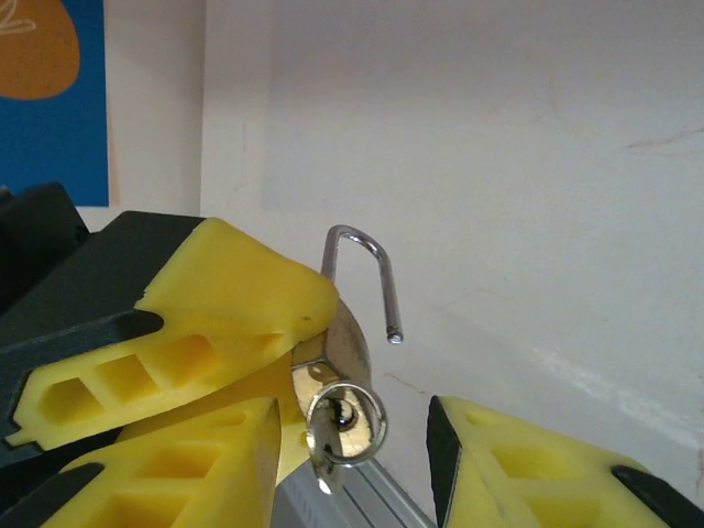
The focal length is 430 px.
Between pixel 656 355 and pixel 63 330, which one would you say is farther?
pixel 656 355

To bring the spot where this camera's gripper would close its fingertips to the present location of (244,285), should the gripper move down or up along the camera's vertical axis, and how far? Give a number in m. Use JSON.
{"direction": "up", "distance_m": 0.029}

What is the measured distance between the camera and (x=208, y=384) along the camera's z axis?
0.09 meters

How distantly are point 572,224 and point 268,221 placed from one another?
1.070ft

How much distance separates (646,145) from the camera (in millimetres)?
149

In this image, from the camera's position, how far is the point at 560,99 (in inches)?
6.89

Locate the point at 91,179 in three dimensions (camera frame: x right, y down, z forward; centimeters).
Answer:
(-38.6, -12.6, 64.2)

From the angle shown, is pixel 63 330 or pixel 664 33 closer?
pixel 63 330

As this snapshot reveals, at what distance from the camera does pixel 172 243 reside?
0.10 m

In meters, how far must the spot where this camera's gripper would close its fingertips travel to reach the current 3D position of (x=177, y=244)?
0.06

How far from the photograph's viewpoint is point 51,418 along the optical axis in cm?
8.3

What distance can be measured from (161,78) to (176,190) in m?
0.17

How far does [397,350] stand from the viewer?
273 millimetres

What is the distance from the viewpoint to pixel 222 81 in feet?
1.85

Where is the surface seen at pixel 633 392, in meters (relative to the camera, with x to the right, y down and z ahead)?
(0.103, 0.047, 0.156)

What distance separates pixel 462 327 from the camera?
22.6 cm

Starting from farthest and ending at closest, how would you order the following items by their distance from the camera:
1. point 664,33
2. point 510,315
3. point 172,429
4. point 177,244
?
1. point 510,315
2. point 664,33
3. point 177,244
4. point 172,429

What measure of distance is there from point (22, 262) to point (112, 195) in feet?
2.06

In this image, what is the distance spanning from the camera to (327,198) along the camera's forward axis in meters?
0.34

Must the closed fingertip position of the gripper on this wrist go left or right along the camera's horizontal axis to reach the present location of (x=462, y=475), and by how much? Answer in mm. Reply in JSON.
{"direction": "right", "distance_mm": 17}

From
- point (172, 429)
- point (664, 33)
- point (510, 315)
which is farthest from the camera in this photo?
point (510, 315)

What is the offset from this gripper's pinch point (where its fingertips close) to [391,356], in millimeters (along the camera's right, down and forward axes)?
(25, 26, 186)

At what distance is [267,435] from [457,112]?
0.19 metres

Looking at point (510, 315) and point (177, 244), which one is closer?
point (177, 244)

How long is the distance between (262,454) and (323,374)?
1.8 cm

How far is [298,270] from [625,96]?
0.14 metres

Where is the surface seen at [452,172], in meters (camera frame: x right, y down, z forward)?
(0.054, -0.048, 0.228)
